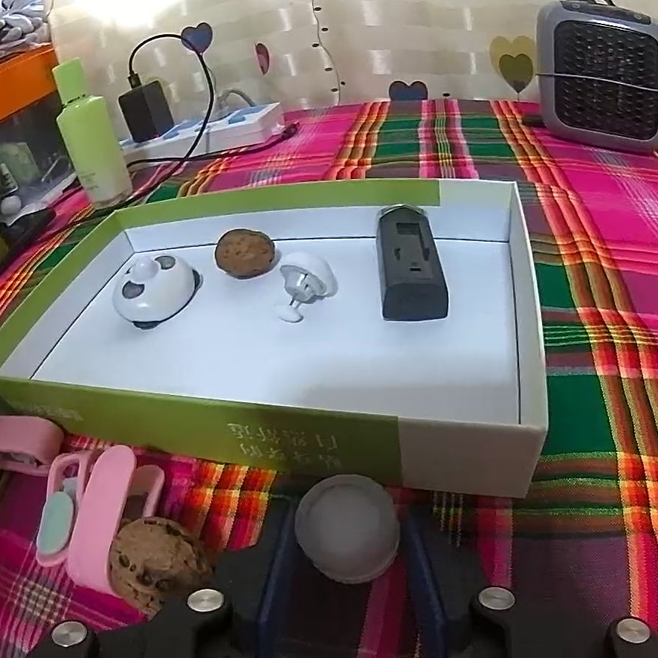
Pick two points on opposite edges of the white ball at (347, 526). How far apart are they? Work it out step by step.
Physical size: about 3.0 cm
Edges: (347, 474), (347, 584)
Size in the image = 584 - 474 = 110 px
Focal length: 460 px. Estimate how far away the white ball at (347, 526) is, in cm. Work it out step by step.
Depth = focal length * physical size / size in the image = 460 * 3.0 / 110 = 12.5 cm
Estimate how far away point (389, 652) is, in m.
0.107
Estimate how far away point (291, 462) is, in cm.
13.9
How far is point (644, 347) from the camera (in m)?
0.156
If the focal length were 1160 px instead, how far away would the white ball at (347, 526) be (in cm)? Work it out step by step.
Depth = focal length * physical size / size in the image = 1160 * 3.0 / 110 = 31.6 cm
